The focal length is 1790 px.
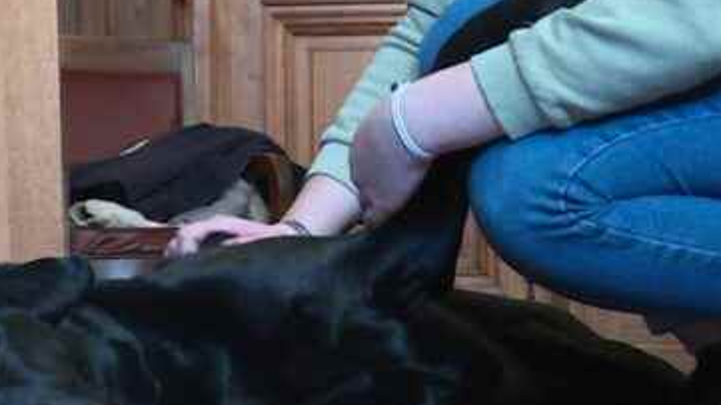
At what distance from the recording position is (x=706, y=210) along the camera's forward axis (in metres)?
1.52

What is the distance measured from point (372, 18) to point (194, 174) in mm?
971

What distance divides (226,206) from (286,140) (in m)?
0.91

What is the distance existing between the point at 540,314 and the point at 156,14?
202 cm

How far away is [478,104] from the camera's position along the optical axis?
4.83 feet

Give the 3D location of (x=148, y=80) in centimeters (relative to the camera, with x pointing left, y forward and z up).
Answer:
(44, 370, 25)

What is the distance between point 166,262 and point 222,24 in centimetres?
230

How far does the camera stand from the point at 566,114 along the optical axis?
1.46 metres

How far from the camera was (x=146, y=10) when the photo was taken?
378 centimetres

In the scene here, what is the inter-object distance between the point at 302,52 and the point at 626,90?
2.52m

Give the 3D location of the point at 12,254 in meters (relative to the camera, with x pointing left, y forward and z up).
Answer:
(0.48, 2.45, -0.07)

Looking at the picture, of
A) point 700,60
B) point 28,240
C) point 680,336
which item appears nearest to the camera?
point 700,60

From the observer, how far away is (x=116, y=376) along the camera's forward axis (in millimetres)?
1610

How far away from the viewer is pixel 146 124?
365 cm

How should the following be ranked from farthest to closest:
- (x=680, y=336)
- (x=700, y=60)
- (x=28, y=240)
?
1. (x=28, y=240)
2. (x=680, y=336)
3. (x=700, y=60)

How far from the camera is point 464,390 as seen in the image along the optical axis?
5.42ft

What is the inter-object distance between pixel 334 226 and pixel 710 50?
51 centimetres

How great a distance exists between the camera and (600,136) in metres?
1.49

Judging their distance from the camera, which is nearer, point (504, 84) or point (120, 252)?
point (504, 84)

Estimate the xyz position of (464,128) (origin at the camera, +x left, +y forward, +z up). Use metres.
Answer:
(-0.09, 1.48, 0.06)

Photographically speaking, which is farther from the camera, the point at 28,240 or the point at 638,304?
the point at 28,240

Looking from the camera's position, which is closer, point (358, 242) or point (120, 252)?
point (358, 242)

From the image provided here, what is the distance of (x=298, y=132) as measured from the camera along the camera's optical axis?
3.90 metres
